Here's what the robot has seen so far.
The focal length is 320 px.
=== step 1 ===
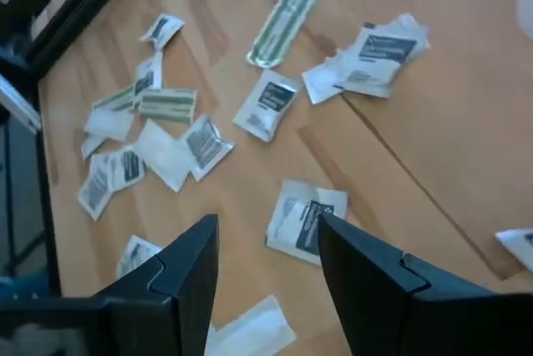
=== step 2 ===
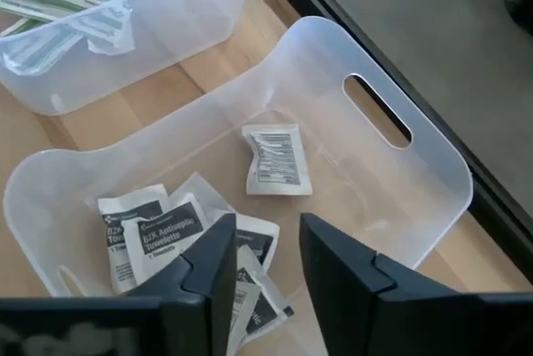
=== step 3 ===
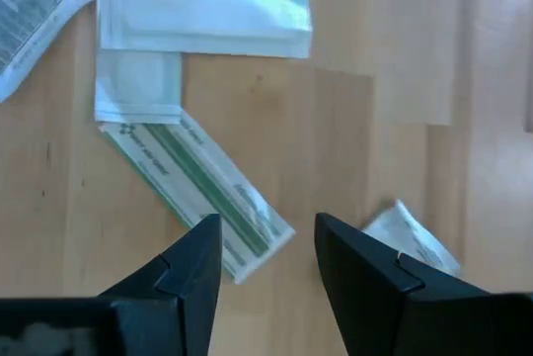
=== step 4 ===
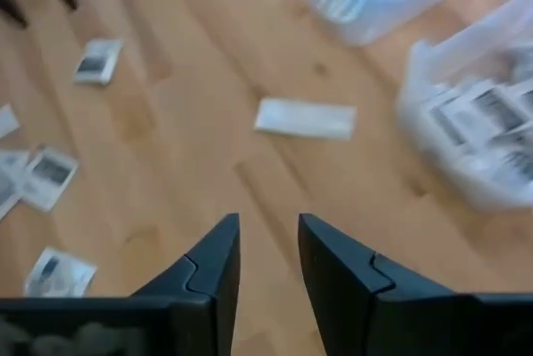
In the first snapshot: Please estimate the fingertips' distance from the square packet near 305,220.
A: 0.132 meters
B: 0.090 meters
A
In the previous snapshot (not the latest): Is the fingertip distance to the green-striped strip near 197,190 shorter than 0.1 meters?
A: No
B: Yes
B
